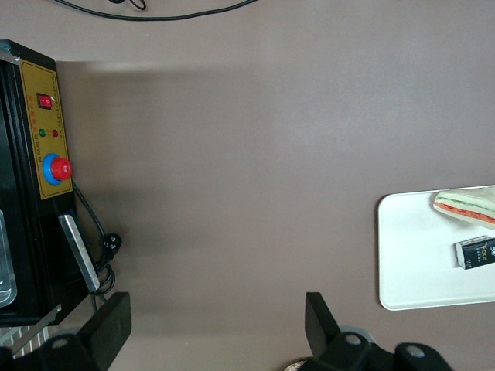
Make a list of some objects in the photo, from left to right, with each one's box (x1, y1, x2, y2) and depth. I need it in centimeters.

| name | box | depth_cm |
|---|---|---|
| white tray | [378, 190, 495, 311] | 62.7 |
| sandwich | [433, 186, 495, 230] | 52.9 |
| black box | [455, 236, 495, 269] | 60.3 |

